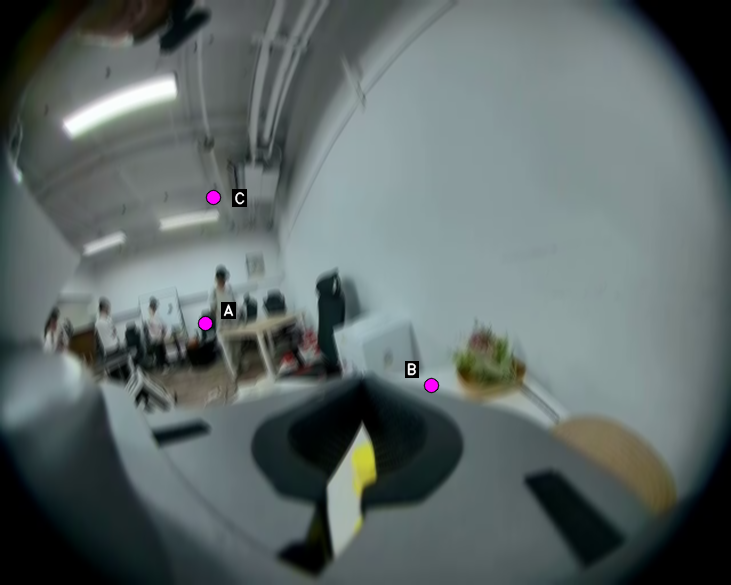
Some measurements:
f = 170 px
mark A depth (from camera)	3.15 m
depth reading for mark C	2.66 m
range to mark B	0.42 m
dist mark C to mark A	2.83 m
